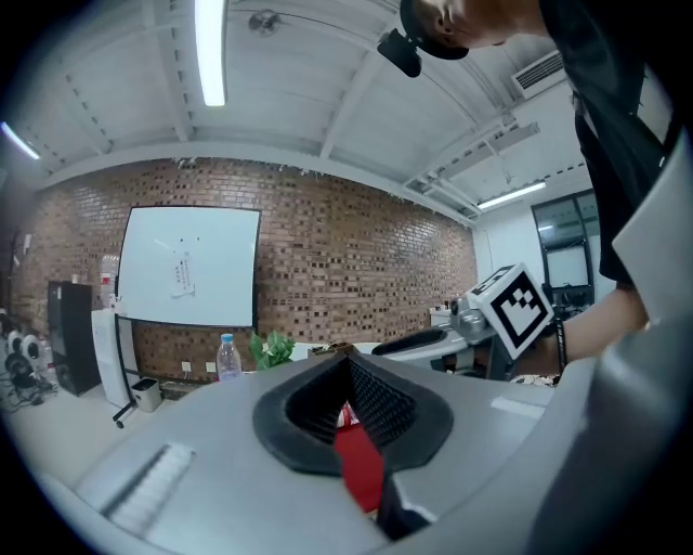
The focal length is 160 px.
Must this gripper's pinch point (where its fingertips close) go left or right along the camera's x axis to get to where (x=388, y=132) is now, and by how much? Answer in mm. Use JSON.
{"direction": "right", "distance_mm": 494}

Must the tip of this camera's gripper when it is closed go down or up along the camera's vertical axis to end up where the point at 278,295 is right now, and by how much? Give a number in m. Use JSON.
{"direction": "down", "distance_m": 0.133}

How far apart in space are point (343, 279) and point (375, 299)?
18.39 inches

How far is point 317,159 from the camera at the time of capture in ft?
5.838

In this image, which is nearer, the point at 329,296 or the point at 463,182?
the point at 329,296

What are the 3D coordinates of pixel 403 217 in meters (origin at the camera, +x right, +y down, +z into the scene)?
(0.829, -0.859, 2.255)

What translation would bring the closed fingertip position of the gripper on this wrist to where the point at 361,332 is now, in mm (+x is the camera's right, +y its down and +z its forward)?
(153, 588, 1681)

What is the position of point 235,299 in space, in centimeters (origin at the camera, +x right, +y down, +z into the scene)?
(-81.3, 17.6, 105.4)

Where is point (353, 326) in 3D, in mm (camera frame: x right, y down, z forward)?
(73, 565, 1756)

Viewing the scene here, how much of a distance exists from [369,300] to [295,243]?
3.418 feet

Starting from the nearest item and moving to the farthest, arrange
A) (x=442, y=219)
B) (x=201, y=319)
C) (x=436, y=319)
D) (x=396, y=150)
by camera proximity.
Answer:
(x=201, y=319), (x=396, y=150), (x=436, y=319), (x=442, y=219)

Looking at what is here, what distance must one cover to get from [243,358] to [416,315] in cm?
215.1

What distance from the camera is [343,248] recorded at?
179.9 centimetres

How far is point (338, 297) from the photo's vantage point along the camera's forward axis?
1.717m

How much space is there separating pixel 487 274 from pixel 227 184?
4.693 meters

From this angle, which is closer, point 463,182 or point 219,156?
point 219,156

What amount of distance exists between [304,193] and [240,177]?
0.716 metres

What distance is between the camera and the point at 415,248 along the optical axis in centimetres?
228.5

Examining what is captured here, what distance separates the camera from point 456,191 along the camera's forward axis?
2250mm

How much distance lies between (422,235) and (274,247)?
2.130 meters

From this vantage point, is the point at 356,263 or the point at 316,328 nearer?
the point at 316,328

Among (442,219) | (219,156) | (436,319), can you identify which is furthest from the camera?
(442,219)

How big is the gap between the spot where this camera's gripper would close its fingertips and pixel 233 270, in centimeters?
128.0

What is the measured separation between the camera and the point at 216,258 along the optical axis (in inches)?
39.98

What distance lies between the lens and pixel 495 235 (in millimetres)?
2789

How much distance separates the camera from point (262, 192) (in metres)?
1.479

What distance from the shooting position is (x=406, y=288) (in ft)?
7.007
